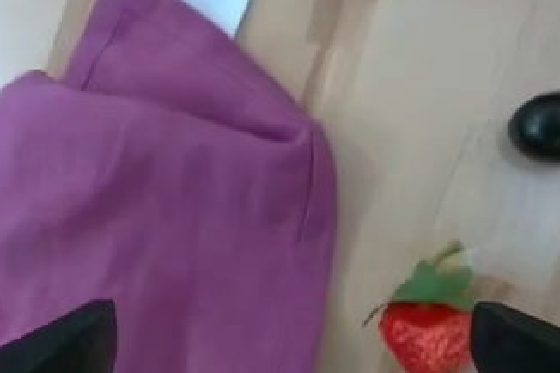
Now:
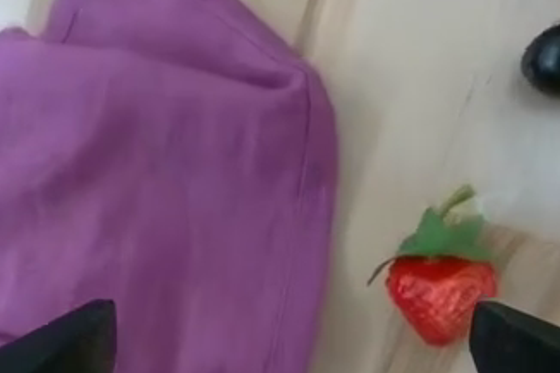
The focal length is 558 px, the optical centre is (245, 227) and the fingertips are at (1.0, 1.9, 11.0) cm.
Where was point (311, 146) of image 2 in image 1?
[313, 196]
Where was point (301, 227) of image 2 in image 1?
[302, 271]
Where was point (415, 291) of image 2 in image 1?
[407, 335]
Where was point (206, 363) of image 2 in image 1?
out of view
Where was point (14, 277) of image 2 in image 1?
[28, 310]
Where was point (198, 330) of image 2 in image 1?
[200, 365]
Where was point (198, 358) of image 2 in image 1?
out of view
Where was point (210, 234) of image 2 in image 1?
[215, 274]
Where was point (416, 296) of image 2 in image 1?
[408, 340]
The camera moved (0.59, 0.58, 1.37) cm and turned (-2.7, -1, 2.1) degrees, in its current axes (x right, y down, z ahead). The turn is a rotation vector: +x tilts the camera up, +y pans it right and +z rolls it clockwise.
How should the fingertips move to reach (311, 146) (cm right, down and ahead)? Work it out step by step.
In image 1: (313, 196)
Lens distortion: small
Without the rotation = (313, 196) rotated by (2.7, 1, -2.1) degrees = (322, 167)
Shift in y = 167 - 146 = 21 px
Pixels from centre = 167 - 227 = -60 px
Depth = (focal length · move down - pixels from centre · move ahead) / shift = (558 · 0.58 - (-60) · 1.37) / 21 = (323.64 - (-82.2)) / 21 = 405.84 / 21 = 19.3 cm
Right of the camera = (x - centre x) · depth / focal length = (311 - 245) · 19.3 / 558 = 2.3 cm
Down from the camera = (y - centre y) · depth / focal length = (146 - 227) · 19.3 / 558 = -2.8 cm
Offset = (right, down, depth) - fingertips = (2.3, -2.8, 19.3) - (1.0, 1.9, 11.0) = (1.3, -4.7, 8.3) cm
If I closed now, would that point be between the fingertips? no
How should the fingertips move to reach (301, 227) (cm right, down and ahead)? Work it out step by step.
In image 1: (302, 271)
Lens distortion: small
Without the rotation = (302, 271) rotated by (2.7, 1, -2.1) degrees = (313, 242)
Shift in y = 242 - 227 = 15 px
Pixels from centre = 242 - 227 = 15 px
Depth = (focal length · move down - pixels from centre · move ahead) / shift = (558 · 0.58 - 15 · 1.37) / 15 = (323.64 - 20.55) / 15 = 303.09 / 15 = 20.2 cm
Right of the camera = (x - centre x) · depth / focal length = (301 - 245) · 20.2 / 558 = 2.0 cm
Down from the camera = (y - centre y) · depth / focal length = (227 - 227) · 20.2 / 558 = 0.0 cm
Offset = (right, down, depth) - fingertips = (2.0, 0.0, 20.2) - (1.0, 1.9, 11.0) = (1.0, -1.9, 9.2) cm
If I closed now, would that point be between the fingertips? no
